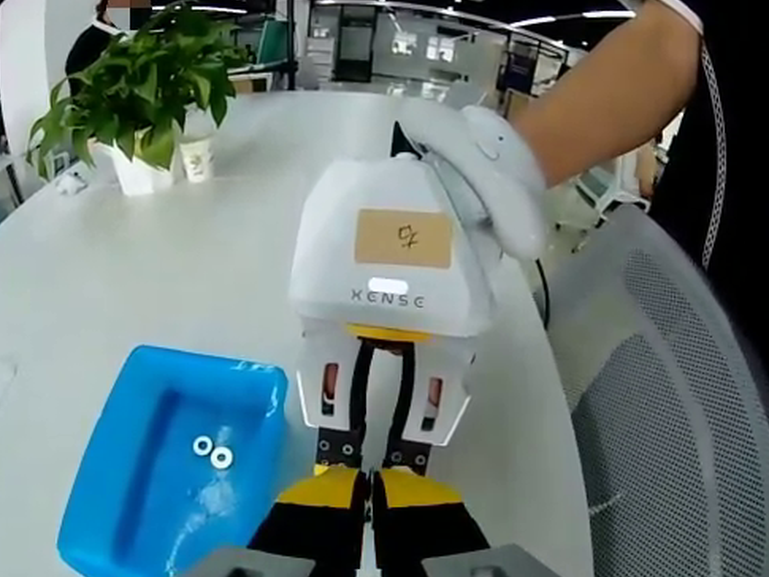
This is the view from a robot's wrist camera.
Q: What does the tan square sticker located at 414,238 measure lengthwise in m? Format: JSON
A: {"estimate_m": 0.026}
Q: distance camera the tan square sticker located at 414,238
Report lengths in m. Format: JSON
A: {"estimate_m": 0.088}
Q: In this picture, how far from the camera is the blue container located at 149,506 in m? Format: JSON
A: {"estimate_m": 0.167}
